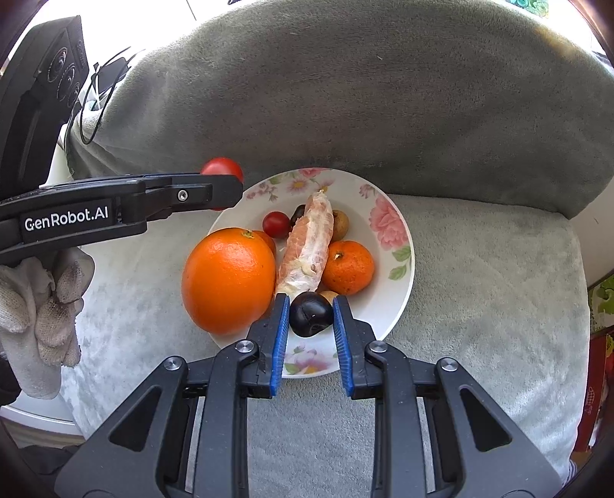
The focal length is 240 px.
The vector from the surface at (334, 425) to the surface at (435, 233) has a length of 0.178 metres.
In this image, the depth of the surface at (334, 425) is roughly 0.133 metres.
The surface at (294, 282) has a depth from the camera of 0.147 metres.
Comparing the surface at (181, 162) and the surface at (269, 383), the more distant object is the surface at (181, 162).
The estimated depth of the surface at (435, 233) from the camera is 0.188 metres.
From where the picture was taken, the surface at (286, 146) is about 0.195 metres away.
